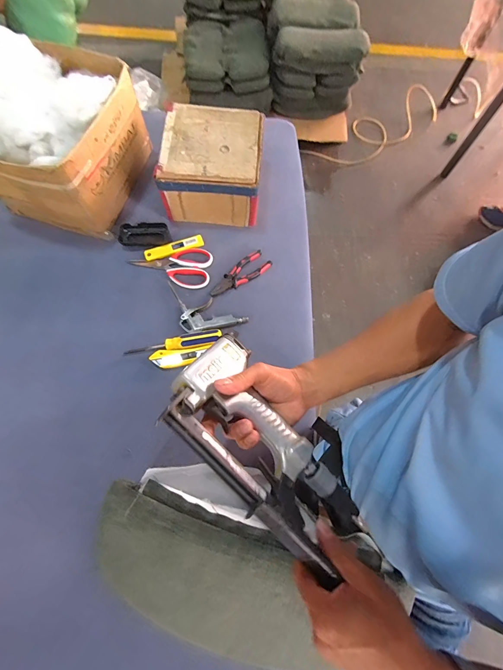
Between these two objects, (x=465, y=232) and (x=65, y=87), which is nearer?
(x=65, y=87)

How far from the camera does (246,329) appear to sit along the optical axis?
0.643m

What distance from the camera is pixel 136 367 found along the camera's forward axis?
0.614m

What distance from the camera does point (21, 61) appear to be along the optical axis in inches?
22.04

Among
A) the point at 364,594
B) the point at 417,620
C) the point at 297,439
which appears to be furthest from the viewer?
the point at 417,620

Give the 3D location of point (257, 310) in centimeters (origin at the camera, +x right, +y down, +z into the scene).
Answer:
(1.3, -5.4, 65.8)

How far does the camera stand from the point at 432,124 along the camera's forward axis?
6.381ft

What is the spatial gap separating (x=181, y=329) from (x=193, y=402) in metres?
0.367

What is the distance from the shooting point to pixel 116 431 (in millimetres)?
586

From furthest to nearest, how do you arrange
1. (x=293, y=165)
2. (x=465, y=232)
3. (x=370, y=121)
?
(x=370, y=121) > (x=465, y=232) > (x=293, y=165)

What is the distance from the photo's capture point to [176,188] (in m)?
0.632

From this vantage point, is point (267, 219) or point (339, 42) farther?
point (339, 42)

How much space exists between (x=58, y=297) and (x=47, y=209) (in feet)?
0.618

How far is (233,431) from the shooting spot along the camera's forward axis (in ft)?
1.078

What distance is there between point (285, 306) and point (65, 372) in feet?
1.586

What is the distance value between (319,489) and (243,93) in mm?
2015

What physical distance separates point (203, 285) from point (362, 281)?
3.635 feet

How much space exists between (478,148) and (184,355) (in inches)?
95.01

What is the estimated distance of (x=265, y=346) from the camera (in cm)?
63.5

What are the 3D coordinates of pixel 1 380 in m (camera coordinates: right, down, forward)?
(-0.513, 0.094, 0.624)

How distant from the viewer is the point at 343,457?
0.438m

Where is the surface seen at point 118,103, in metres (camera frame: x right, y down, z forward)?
(-0.264, -0.458, 0.601)

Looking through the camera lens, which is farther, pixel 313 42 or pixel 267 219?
pixel 313 42
